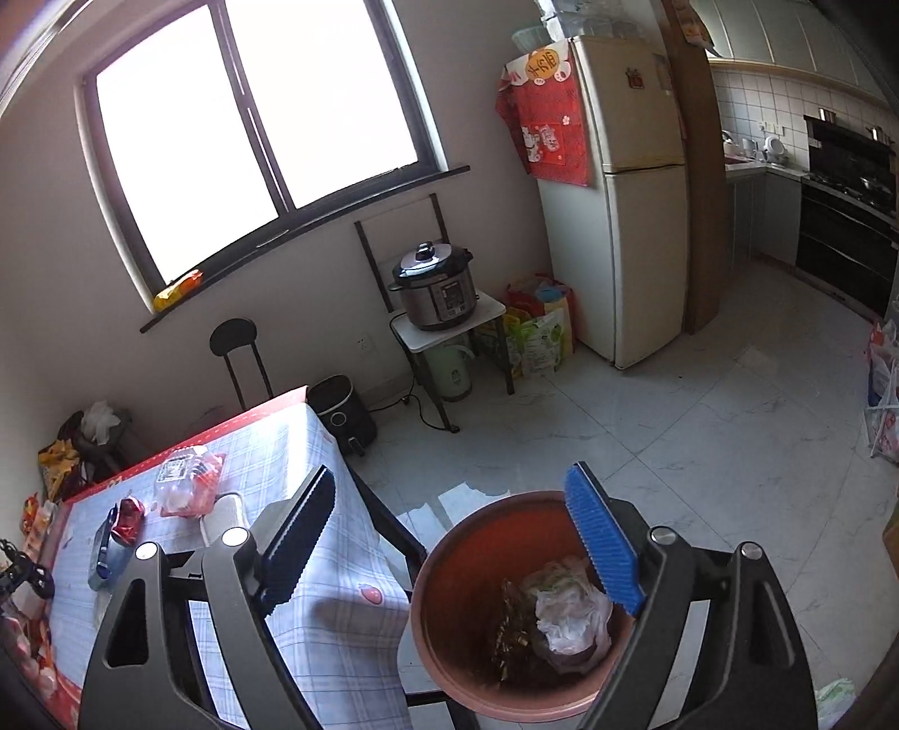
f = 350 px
quick one: does the fridge near 624,197 move right or left to get to the pressure cooker near 436,287?
left

Based on the photo, is the pressure cooker near 436,287 too wide to grip with fingers that open to 40 cm?
nope

Hey, how would you shift the fridge near 624,197 so it ends up where the red-brown bin near 450,629 is? Use the camera's left/right, up/down and forward/back.
59.3 cm left, 87.9 cm down, 63.9 cm back

The pressure cooker near 436,287 is the goal; which way does the red-brown bin near 450,629 move relative to the camera: farther or closer?
farther

